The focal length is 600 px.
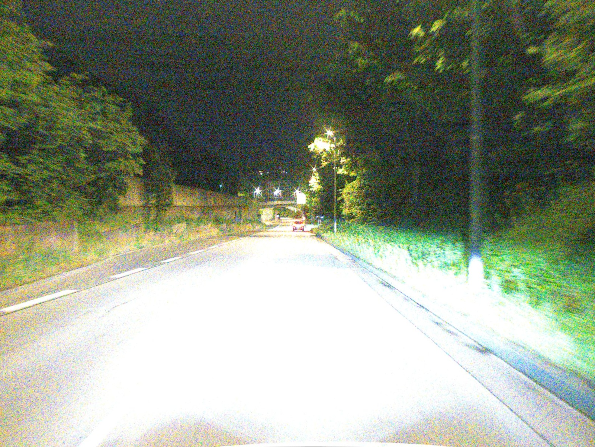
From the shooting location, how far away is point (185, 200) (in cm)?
6328

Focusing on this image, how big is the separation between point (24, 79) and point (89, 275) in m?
5.36

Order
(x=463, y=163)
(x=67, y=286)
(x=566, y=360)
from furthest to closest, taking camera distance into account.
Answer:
1. (x=463, y=163)
2. (x=67, y=286)
3. (x=566, y=360)

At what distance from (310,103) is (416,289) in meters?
21.8

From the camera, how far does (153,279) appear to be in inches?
615

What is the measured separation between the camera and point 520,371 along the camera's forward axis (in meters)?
6.19

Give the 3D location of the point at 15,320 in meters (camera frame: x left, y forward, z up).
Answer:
(4.33, 9.33, -1.42)

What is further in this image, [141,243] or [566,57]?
[141,243]

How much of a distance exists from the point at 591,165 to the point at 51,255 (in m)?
14.7

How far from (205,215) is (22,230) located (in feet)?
194

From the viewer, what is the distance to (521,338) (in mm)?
6876

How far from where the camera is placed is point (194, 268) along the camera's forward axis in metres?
19.6

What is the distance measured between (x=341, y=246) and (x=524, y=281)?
74.3 ft

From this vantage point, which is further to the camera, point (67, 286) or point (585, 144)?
point (67, 286)

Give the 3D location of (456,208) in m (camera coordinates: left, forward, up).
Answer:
(-5.63, 21.19, 0.50)

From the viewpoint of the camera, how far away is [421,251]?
19.5 m

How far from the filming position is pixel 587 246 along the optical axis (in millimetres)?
10190

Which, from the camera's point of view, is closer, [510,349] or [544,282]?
[510,349]

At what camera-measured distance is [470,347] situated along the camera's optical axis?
7.37 metres

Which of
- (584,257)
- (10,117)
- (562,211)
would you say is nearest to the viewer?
(584,257)

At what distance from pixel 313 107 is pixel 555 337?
2782cm

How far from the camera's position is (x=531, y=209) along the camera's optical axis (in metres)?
14.1

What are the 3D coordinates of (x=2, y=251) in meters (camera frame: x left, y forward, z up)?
(7.06, 14.53, -0.65)
